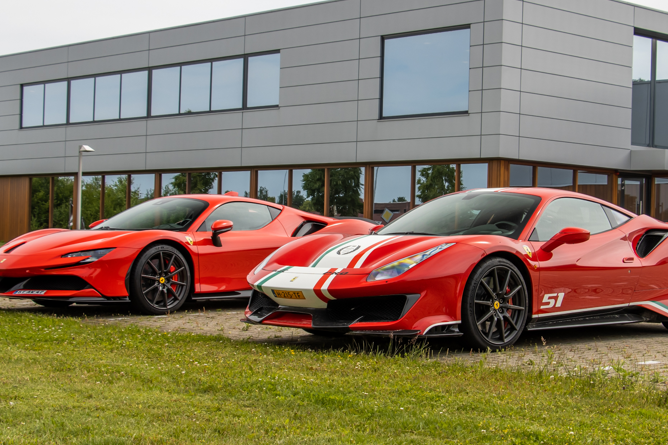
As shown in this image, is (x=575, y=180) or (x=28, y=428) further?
(x=575, y=180)

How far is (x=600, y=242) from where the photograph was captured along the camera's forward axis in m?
8.06

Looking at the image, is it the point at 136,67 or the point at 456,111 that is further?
the point at 136,67

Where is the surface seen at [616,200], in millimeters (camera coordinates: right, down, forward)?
(8291, -644, 25168)

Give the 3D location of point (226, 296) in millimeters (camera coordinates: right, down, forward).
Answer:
(-1287, 894, 10474)

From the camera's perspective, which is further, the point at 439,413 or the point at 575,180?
the point at 575,180

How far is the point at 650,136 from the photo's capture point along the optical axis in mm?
26756

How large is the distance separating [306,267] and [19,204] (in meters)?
32.1

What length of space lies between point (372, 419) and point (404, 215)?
4.40 metres

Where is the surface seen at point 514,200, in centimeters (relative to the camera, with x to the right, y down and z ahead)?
(169, -20, 807)

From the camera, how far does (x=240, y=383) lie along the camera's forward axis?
202 inches

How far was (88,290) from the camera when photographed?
9.34 meters

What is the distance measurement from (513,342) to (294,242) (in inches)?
83.9

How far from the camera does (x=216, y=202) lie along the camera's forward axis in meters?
10.9

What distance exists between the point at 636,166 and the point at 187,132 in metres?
14.7

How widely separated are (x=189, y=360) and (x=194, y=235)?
14.1 ft

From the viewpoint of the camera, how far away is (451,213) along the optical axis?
8086 millimetres

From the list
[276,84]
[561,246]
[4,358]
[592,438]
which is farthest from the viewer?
[276,84]

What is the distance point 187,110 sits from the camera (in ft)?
98.6

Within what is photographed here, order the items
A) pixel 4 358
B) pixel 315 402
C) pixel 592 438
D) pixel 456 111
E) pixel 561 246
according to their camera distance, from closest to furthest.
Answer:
1. pixel 592 438
2. pixel 315 402
3. pixel 4 358
4. pixel 561 246
5. pixel 456 111

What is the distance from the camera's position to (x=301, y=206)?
2700cm

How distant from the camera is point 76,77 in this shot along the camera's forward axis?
34.0 m

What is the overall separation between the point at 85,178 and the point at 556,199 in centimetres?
2851
